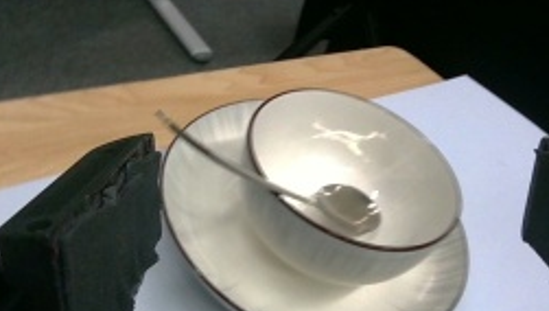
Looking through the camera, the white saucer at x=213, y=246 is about 10 inches away.
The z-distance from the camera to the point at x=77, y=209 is 3 inches.
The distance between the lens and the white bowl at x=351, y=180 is 11 inches.
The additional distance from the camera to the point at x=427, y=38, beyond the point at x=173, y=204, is 42 inches.
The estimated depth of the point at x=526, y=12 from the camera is 41 inches.
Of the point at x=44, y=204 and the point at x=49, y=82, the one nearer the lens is the point at x=44, y=204.
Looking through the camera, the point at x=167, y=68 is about 58 inches away.
